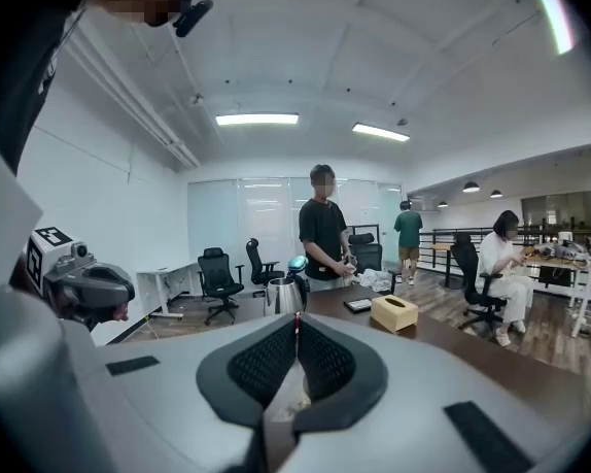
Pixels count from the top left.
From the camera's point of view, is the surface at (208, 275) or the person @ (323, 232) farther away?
It's the surface at (208, 275).
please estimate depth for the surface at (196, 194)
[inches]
Its depth is about 116.7 in.
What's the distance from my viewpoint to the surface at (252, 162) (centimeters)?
About 315.5 cm.
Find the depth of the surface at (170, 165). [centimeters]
Somewhere near 258.3 cm.
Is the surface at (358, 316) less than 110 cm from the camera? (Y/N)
Y
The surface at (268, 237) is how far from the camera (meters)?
Close to 3.217 m.
